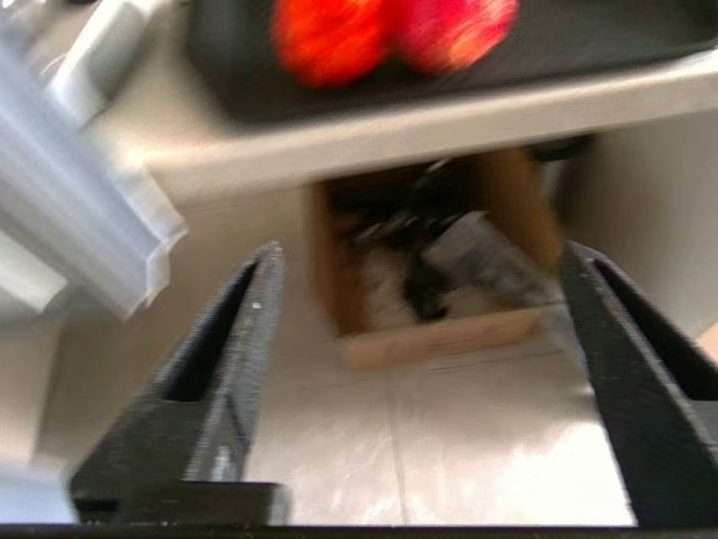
Question: Judging from the image, how far is pixel (182, 159) from pixel (31, 145) (centimetres)? Answer in JSON.
Answer: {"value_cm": 12}

Question: Judging from the image, how far is pixel (497, 512) from pixel (555, 501) (centimetres)? Answer in JSON.
Answer: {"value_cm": 12}

Question: Judging from the image, how far is pixel (561, 500) from pixel (505, 195) (centimetres)? Answer in JSON.
Answer: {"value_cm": 64}

Question: how about pixel (497, 512), is it farther than 200 cm from the camera
Answer in JSON.
Answer: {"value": false}

Question: Hey, which is nearer the camera, pixel (31, 145) or pixel (505, 195)? Answer in JSON.
Answer: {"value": "pixel (31, 145)"}

